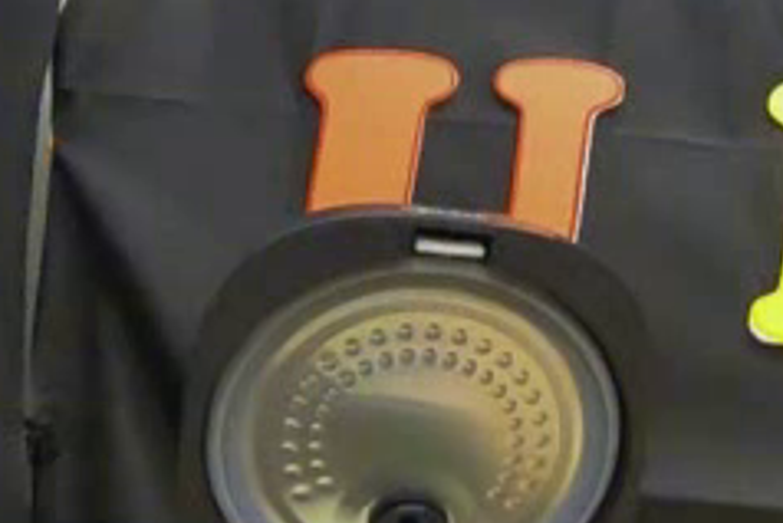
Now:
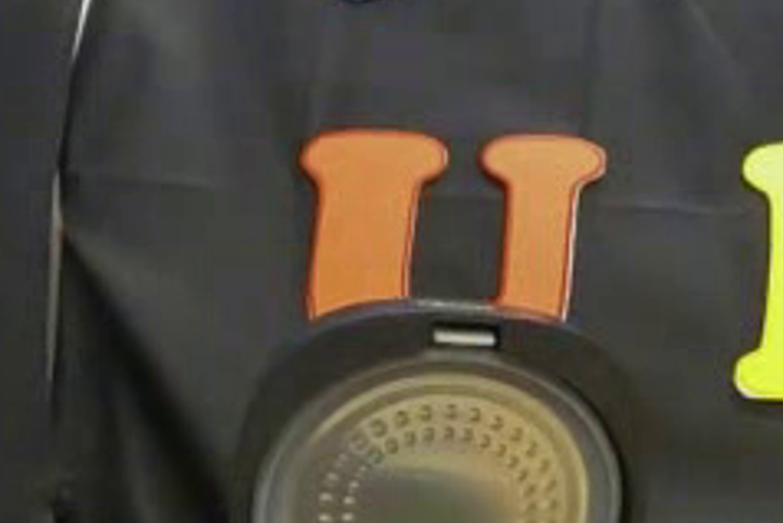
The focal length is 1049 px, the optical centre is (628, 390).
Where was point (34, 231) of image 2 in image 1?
[22, 146]
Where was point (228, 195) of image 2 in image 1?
[227, 113]
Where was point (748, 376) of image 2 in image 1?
[763, 319]
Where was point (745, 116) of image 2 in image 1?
[772, 50]
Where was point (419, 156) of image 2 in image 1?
[428, 77]
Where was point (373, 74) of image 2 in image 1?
out of view
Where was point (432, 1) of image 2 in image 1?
out of view
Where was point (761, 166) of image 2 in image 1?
out of view
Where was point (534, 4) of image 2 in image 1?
out of view
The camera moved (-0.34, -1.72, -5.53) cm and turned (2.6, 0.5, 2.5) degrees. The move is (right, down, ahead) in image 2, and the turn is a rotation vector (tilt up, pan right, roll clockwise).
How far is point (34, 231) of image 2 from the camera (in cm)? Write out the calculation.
In image 1: (22, 146)
Lens distortion: too large to triangulate
Estimated depth ≈ 92.8 cm
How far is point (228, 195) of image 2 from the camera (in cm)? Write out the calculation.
In image 1: (227, 113)
Lens distortion: too large to triangulate
Estimated depth ≈ 99.9 cm
